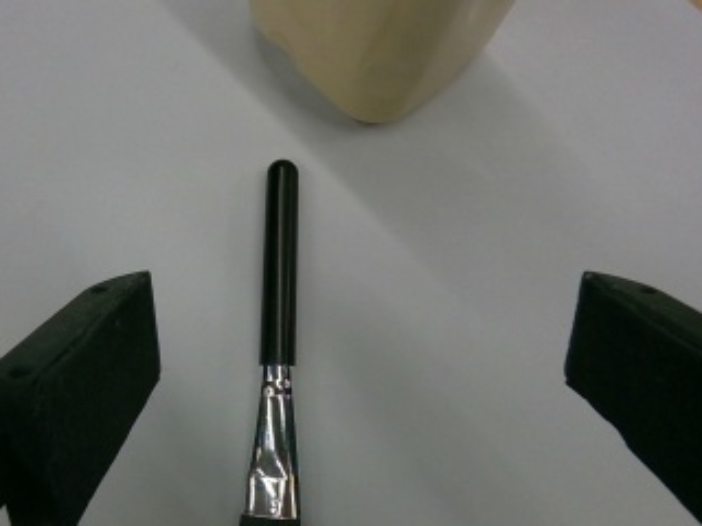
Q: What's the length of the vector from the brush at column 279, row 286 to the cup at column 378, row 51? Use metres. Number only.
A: 0.08
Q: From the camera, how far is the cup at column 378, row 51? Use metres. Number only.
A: 0.15
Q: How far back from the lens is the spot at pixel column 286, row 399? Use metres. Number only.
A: 0.15
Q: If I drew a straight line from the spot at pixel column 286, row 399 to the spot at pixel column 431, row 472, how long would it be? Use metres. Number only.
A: 0.05
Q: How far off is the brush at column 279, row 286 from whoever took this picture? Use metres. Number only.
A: 0.16
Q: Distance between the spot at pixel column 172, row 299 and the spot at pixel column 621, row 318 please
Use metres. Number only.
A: 0.13
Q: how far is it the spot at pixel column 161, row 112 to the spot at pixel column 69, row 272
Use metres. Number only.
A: 0.07
